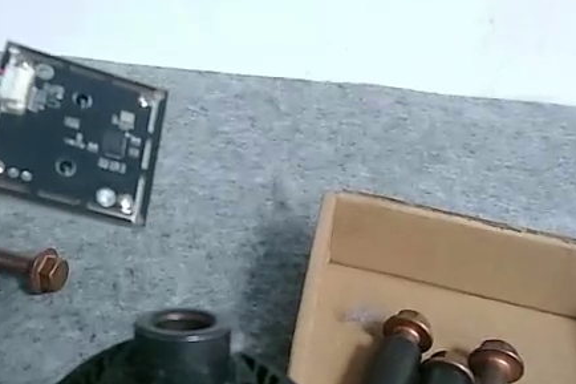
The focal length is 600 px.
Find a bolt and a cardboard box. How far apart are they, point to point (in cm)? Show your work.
Bolt: pixel (44, 273), depth ≈ 24.9 cm
Cardboard box: pixel (542, 292), depth ≈ 27.3 cm
Offset across the image ≈ 22.0 cm
Depth offset = 27.3 - 24.9 = 2.4 cm
Distance = √(offset across the image² + depth offset²) = √(22.0² + 2.4²) = 22.1 cm
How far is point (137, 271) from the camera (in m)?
0.275
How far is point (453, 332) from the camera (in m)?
0.262
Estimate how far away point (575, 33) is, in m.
0.428
